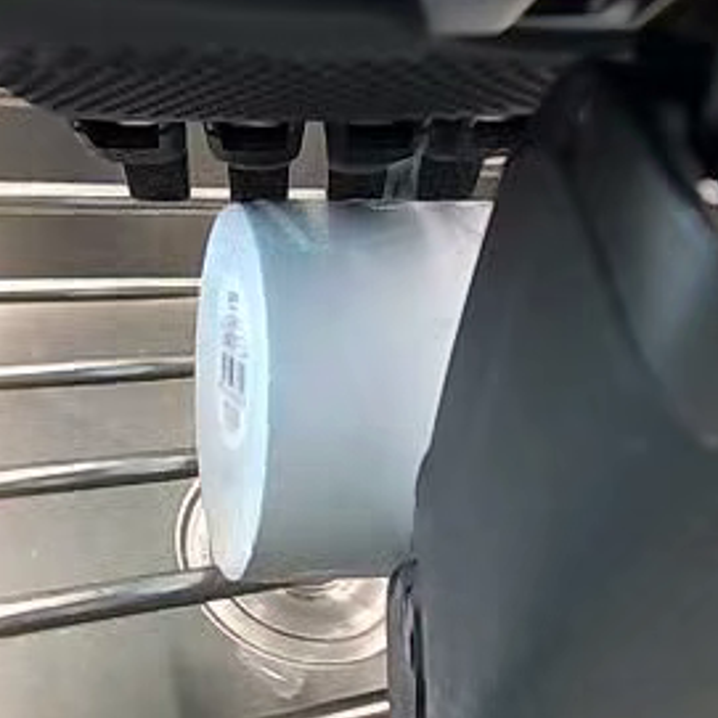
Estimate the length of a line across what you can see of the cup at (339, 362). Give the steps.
True size ≈ 5.4 cm
Edges: (337, 575), (342, 201)
Size in the image = sqrt((342 - 337)^2 + (575 - 201)^2) = 374 px
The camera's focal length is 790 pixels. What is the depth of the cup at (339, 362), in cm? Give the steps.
Distance = focal length * true size / size in the image = 790 * 5.4 / 374 = 11.4 cm
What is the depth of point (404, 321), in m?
0.106
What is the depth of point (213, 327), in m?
0.132
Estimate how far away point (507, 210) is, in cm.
6.2
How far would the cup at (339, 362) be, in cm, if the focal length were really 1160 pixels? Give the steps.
Distance = focal length * true size / size in the image = 1160 * 5.4 / 374 = 16.7 cm
